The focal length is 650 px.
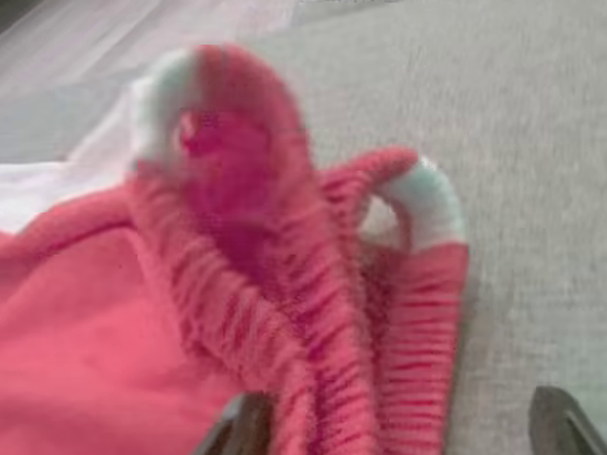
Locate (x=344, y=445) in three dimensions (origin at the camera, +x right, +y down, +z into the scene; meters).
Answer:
(0.006, 0.033, 0.095)

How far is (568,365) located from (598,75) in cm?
9.9

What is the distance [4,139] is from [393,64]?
0.187m

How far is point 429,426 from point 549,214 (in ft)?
0.190

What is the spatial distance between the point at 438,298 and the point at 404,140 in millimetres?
69

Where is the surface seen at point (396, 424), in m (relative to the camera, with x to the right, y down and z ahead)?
(0.015, 0.032, 0.101)

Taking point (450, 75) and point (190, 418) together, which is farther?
point (450, 75)

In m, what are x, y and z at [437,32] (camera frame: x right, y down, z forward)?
(0.047, -0.067, 0.237)

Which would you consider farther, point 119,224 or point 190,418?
point 119,224

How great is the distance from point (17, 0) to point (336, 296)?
10.728 feet

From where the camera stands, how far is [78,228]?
0.166 metres

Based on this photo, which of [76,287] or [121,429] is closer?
[121,429]

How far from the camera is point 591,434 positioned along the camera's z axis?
84 millimetres

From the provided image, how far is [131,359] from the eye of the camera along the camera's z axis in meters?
0.133

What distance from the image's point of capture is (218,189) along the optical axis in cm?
12.8

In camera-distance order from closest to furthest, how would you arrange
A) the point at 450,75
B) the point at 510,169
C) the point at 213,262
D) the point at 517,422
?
1. the point at 517,422
2. the point at 213,262
3. the point at 510,169
4. the point at 450,75

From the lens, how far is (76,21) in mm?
2336

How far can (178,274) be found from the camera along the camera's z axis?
0.121 m

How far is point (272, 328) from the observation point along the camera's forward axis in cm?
11.2

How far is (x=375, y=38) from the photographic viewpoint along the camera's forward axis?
0.836 ft

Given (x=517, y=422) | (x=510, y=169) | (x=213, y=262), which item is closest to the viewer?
(x=517, y=422)

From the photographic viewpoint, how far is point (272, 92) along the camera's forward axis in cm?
12.6

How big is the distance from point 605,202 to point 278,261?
0.224 feet
